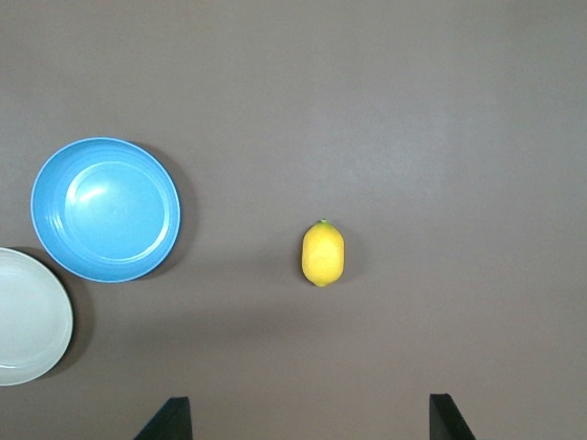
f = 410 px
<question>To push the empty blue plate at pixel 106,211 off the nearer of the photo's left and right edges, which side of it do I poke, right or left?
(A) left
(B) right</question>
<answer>B</answer>
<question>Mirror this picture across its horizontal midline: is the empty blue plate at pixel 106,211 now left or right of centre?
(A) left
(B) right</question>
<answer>A</answer>
